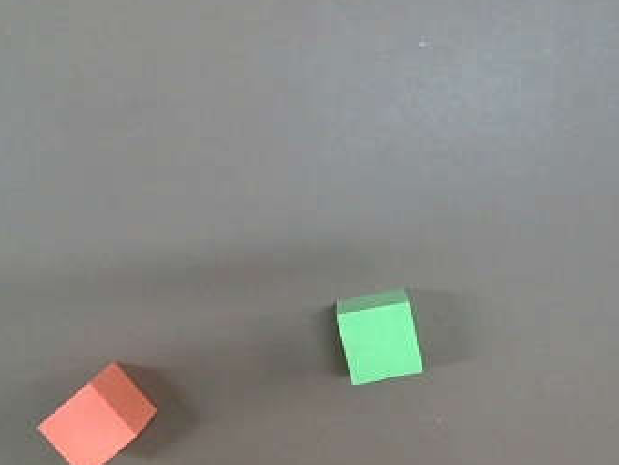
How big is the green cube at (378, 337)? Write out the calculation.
True span ≈ 6.8 cm
Edge pixels: (370, 296), (387, 378)
Span in the image = √((387 − 370)² + (378 − 296)²) = 84 px
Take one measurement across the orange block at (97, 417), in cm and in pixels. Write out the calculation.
True span ≈ 5.7 cm
Edge pixels: (77, 394), (122, 447)
Span in the image = √((122 − 77)² + (447 − 394)²) = 70 px
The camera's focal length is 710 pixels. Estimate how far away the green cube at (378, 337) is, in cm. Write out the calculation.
Depth = focal length × true span / span in the image = 710 × 6.8 / 84 = 57.5 cm
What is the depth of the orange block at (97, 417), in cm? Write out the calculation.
Depth = focal length × true span / span in the image = 710 × 5.7 / 70 = 57.8 cm
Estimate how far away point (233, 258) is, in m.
0.617
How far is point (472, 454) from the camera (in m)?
0.635
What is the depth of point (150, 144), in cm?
60.7
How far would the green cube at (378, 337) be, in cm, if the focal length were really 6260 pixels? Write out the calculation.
Depth = focal length × true span / span in the image = 6260 × 6.8 / 84 = 506.8 cm
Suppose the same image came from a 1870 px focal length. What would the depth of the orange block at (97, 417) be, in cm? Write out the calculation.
Depth = focal length × true span / span in the image = 1870 × 5.7 / 70 = 152.3 cm
